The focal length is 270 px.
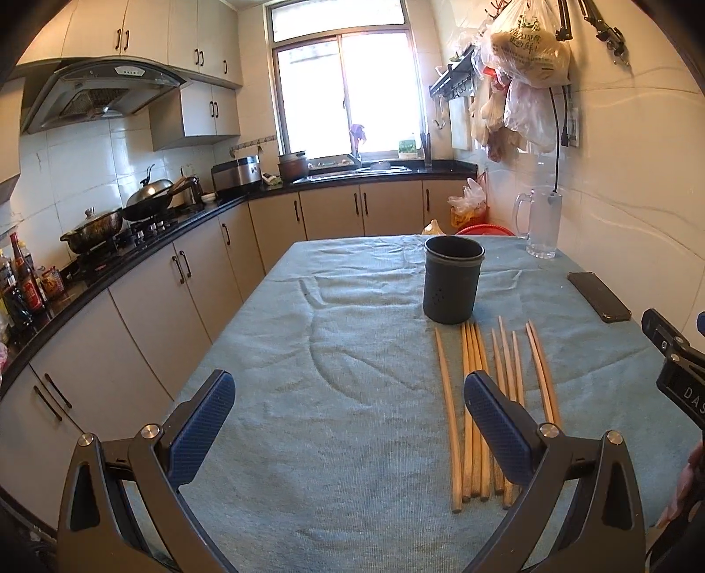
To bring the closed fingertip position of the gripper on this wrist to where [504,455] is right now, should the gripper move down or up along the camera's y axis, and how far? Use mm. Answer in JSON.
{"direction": "down", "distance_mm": 19}

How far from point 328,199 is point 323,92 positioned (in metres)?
1.087

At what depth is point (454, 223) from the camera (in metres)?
1.366

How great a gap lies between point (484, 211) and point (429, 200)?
351 mm

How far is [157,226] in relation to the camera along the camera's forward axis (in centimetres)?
105.4

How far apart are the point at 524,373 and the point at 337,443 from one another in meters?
0.224

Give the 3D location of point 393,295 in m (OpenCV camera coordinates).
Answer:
(0.070, 0.002, 0.443)

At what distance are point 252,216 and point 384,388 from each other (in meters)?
1.662

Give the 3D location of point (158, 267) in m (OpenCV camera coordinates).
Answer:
(-0.760, -0.105, 0.874)

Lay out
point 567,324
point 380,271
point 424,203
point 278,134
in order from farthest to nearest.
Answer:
point 278,134
point 424,203
point 380,271
point 567,324

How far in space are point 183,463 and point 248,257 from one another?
1719 mm

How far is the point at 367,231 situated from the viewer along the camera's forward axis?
1.649 m

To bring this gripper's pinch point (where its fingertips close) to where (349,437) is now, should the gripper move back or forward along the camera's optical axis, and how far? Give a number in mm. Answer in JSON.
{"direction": "forward", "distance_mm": 97}

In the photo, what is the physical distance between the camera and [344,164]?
1952mm

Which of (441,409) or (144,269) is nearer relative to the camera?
(441,409)

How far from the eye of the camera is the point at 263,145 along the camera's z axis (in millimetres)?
1903

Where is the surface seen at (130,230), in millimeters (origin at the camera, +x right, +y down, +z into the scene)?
(-1137, -327, 1033)

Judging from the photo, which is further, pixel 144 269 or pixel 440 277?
pixel 144 269

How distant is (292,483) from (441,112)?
2118 mm

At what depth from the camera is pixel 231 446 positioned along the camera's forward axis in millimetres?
218

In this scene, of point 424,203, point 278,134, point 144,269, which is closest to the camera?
point 144,269

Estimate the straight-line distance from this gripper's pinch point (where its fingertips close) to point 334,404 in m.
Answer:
0.157

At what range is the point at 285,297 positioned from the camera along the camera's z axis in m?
0.467

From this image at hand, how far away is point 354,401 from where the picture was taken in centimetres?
26.6

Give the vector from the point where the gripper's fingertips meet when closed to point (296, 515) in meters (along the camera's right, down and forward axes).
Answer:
(-0.043, 0.141, 0.027)

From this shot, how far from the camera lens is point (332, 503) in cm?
16.9

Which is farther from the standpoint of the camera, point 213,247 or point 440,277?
point 213,247
